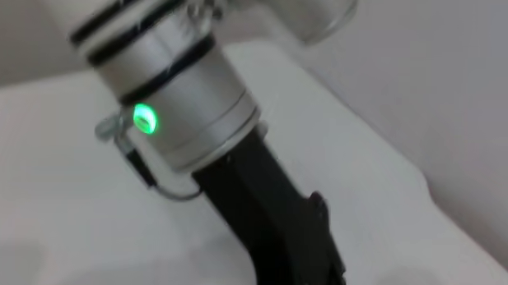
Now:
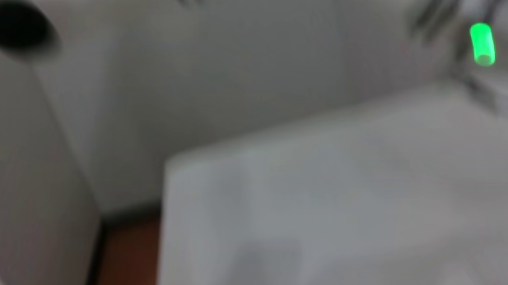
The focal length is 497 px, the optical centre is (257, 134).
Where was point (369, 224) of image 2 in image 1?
[110, 235]
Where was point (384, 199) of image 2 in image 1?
[133, 204]
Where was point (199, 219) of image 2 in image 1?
out of view
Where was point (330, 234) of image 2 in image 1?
[62, 248]
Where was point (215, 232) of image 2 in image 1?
out of view
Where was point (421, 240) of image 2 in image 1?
[164, 254]
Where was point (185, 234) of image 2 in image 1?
out of view
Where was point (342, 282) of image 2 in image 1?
out of view
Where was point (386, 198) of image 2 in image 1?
[136, 202]
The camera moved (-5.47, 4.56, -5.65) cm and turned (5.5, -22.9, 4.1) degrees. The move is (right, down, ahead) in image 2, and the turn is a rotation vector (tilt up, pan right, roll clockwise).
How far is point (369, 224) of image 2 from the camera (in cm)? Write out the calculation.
Same point in image 1: (110, 235)
Lens distortion: small
Corrected for the turn = (110, 235) rotated by (-5.5, 22.9, -4.1) degrees = (321, 285)
Shift in y = 285 - 224 = 61 px
Pixels from centre = 285 - 134 = 151 px
Depth = (focal length * move down - pixels from centre * move ahead) / shift = (497 * 4.56 - 151 * (-5.65)) / 61 = (2266.32 - (-853.15)) / 61 = 3119.47 / 61 = 51.1 cm
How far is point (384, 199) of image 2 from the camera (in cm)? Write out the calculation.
Same point in image 1: (133, 204)
Lens distortion: small
Corrected for the turn = (133, 204) rotated by (-5.5, 22.9, -4.1) degrees = (341, 254)
Shift in y = 254 - 199 = 55 px
Pixels from centre = 254 - 134 = 120 px
Depth = (focal length * move down - pixels from centre * move ahead) / shift = (497 * 4.56 - 120 * (-5.65)) / 55 = (2266.32 - (-678)) / 55 = 2944.32 / 55 = 53.5 cm
